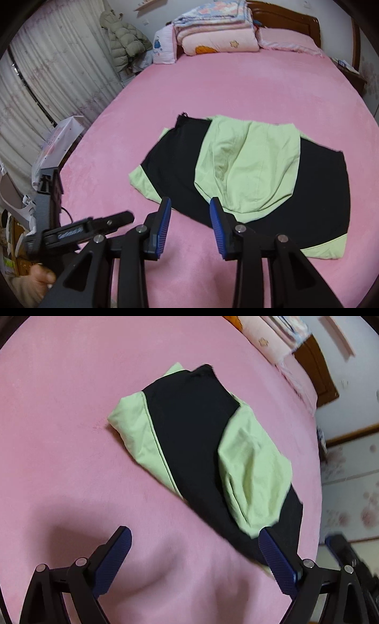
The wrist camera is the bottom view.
Range to pixel (99, 401)?
(a) 5.4 centimetres
(b) 20.3 centimetres
(c) 10.4 centimetres
(d) 2.8 centimetres
b
Range to pixel (126, 367)?
(a) 215.6 centimetres
(b) 104.7 centimetres
(c) 50.8 centimetres
(d) 24.7 centimetres
d
Range to the green fabric @ (250, 467)?
(a) 27.9 centimetres
(b) 52.3 centimetres
a
Range to pixel (299, 475)?
(a) 38.0 centimetres
(b) 87.2 centimetres
(c) 57.5 centimetres
(d) 25.1 centimetres
c
Range to pixel (203, 369)?
(a) 134.3 centimetres
(b) 274.1 centimetres
(c) 65.8 centimetres
(d) 32.2 centimetres
d
